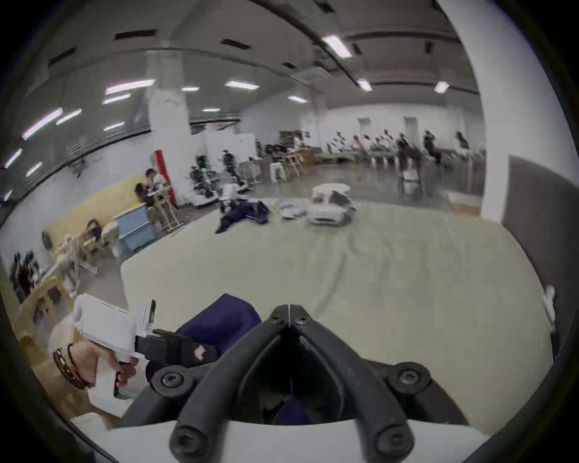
In camera coordinates, the surface at (354,197) has a depth of 9.5 feet.
The direct distance between the surface at (171,247) and the surface at (169,177) works out to 12.1 feet.
The distance from the camera to the surface at (183,190) comes out to 12.1 feet.
Of the surface at (186,178) and the surface at (171,247), the shallower in depth is the surface at (171,247).
